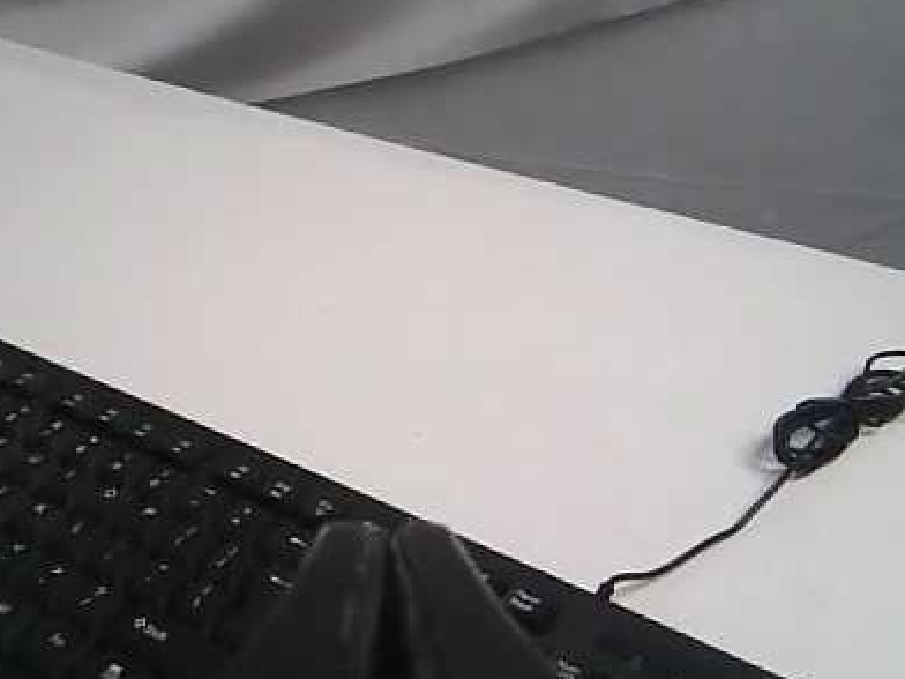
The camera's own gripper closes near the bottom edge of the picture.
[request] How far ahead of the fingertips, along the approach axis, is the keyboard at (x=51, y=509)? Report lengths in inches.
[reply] 9.9 inches
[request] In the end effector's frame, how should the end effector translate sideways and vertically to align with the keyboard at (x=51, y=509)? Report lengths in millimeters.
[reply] Left: 109 millimeters; down: 118 millimeters
